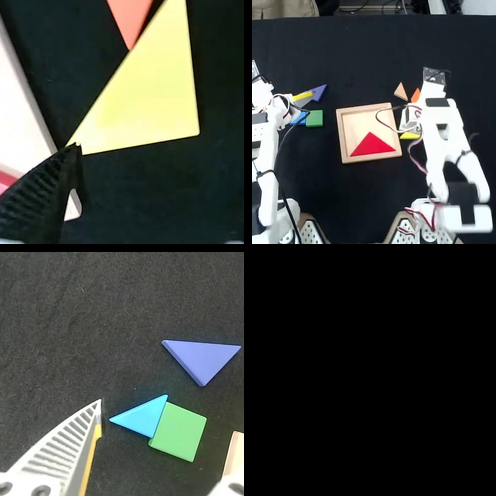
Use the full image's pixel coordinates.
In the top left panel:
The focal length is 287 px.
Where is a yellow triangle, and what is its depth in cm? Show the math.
Location: (152, 92)
Endpoints: (122, 61), (197, 113)
Apparent span = sqrt((197 - 122)^2 + (113 - 61)^2) = 91 px
True span ≈ 4.4 cm
Distance = focal length * true span / apparent span = 287 * 4.4 / 91 = 13.9 cm
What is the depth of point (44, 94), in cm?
14.5
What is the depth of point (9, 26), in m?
0.14
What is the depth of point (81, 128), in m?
0.14
